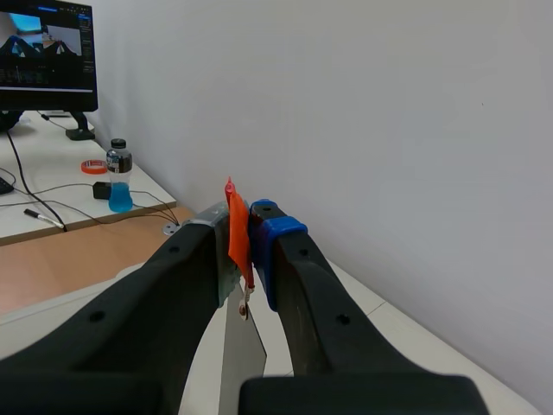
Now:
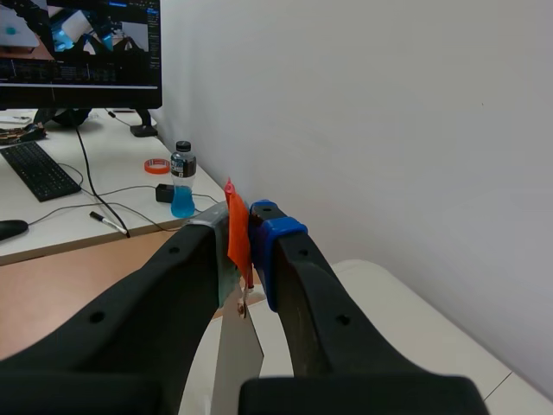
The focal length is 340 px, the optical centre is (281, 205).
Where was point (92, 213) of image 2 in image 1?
[26, 211]
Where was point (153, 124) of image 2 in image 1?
[90, 128]
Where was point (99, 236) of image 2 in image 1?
[35, 231]
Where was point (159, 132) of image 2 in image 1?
[96, 136]
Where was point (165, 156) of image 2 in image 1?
[102, 157]
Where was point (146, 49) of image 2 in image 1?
[79, 53]
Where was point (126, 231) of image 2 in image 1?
[63, 225]
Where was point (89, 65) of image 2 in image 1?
[18, 67]
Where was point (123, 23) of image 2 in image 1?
[52, 27]
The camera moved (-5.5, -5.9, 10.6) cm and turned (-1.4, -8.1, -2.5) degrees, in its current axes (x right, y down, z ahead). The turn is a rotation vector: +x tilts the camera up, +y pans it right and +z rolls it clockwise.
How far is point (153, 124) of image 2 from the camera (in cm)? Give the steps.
Match in image 1: (90, 128)
Lens distortion: small
Corrected for the turn = (90, 128) rotated by (1.4, 8.1, 2.5) degrees = (151, 118)
Disparity in y = 118 − 124 = -6 px, too small to triangulate
Depth by eye ≈ 154.7 cm
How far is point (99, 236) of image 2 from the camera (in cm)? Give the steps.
Match in image 1: (35, 231)
Lens distortion: small
Corrected for the turn = (35, 231) rotated by (1.4, 8.1, 2.5) degrees = (101, 212)
Disparity in y = 212 − 236 = -24 px
Pixels from centre = 212 − 205 = 7 px
Depth = (focal length × move down − pixels from centre × move ahead) ÷ disparity = (340 × (-5.9) − 7 × 10.6) ÷ (-24) = (-2006 − 74.2) ÷ (-24) = -2080.2 ÷ (-24) = 86.7 cm
